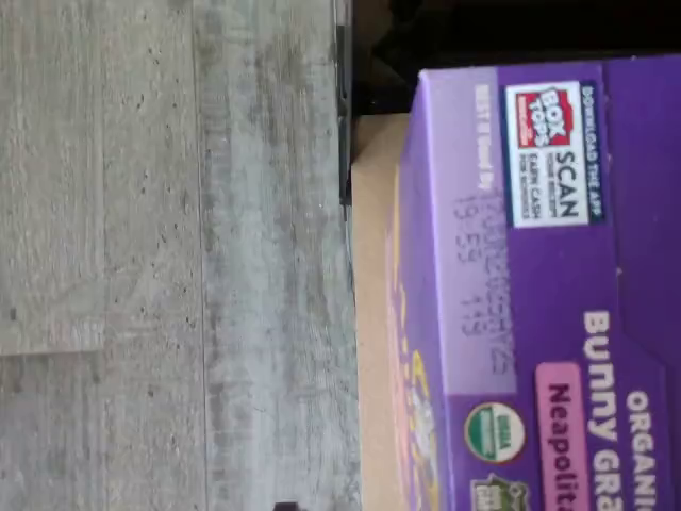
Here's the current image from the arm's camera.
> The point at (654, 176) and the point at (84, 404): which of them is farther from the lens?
The point at (84, 404).
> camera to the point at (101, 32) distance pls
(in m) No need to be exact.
About 0.39 m.
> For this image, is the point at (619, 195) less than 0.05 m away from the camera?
No.
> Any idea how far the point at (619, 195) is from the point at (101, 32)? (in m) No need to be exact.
About 0.37 m.
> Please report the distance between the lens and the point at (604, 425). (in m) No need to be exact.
About 0.11 m.
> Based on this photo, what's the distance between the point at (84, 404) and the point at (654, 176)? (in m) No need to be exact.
About 0.35 m.
